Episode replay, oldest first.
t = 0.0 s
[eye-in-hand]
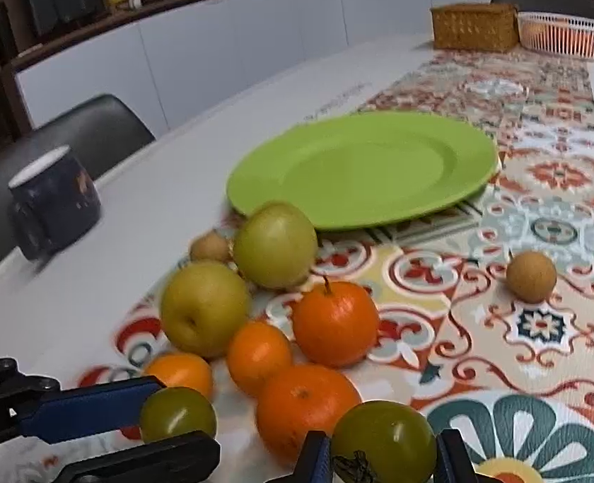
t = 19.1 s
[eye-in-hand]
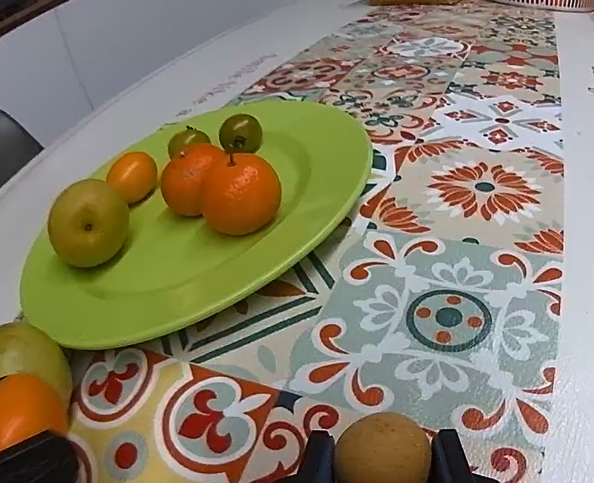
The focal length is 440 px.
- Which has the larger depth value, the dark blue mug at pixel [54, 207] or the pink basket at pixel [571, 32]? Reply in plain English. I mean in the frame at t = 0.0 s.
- The farther one is the pink basket.
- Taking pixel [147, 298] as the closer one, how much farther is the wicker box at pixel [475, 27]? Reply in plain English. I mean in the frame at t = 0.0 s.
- 47.3 centimeters farther.
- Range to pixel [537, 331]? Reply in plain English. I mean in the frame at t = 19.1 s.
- It's roughly 14.0 centimeters from the lens.
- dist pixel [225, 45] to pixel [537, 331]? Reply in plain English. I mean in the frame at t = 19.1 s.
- Roughly 66.6 centimeters in a straight line.
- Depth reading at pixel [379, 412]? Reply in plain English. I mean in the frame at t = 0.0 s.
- 10.5 centimeters.
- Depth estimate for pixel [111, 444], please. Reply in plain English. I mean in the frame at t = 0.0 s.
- I'd estimate 19.4 centimeters.
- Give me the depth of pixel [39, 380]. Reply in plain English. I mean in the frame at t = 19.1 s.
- Close to 11.4 centimeters.
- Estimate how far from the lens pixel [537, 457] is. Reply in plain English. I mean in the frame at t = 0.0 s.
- That's 13.5 centimeters.
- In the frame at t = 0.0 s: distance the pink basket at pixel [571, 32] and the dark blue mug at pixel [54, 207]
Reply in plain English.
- approx 90.8 centimeters
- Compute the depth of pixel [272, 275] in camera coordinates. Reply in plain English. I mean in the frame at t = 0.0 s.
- It's roughly 24.1 centimeters from the lens.
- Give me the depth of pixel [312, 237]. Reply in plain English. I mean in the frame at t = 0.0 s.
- About 24.8 centimeters from the camera.
